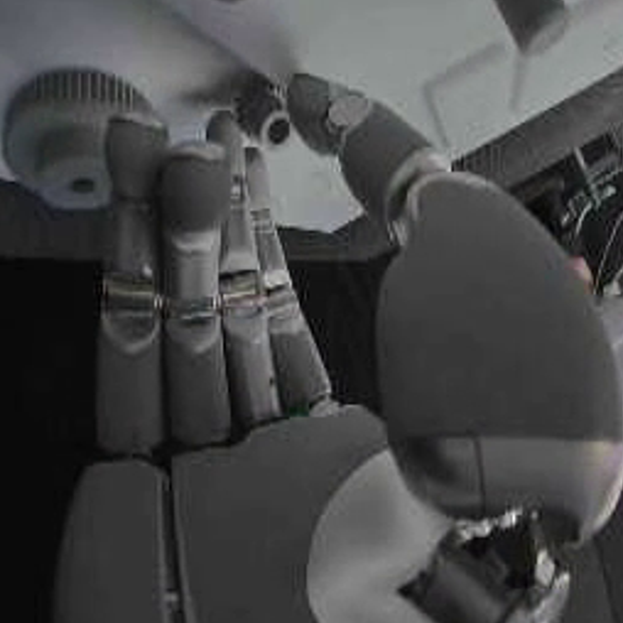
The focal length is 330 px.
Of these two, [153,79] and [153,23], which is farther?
[153,79]

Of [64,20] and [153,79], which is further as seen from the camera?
[153,79]

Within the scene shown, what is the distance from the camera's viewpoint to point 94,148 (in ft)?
0.299

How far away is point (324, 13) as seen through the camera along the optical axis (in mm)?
81

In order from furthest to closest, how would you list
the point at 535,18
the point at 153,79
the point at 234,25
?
the point at 153,79 > the point at 234,25 > the point at 535,18

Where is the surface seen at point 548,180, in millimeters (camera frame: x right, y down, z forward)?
(982, -394, 1096)

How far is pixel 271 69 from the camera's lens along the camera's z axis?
0.097 metres

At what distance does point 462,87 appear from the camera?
152mm

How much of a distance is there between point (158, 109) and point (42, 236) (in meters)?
0.129

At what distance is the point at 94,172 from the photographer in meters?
0.099

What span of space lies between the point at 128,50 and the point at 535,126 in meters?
0.379

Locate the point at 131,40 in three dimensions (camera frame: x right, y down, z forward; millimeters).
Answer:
(-58, -63, 78)

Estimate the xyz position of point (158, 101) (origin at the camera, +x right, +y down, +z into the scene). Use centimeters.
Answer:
(-6.0, -6.1, 10.8)

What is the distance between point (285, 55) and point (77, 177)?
8.1cm

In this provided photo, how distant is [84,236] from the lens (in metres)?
0.189

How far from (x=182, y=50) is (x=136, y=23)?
1.9 cm

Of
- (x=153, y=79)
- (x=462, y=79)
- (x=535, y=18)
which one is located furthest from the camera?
(x=462, y=79)

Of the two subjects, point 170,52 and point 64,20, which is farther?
point 170,52

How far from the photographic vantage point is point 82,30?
67 mm

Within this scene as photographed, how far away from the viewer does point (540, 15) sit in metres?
0.050

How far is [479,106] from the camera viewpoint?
18.5 centimetres

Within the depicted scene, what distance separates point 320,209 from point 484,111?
15.9 cm

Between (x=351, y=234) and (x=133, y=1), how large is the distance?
39.9 cm
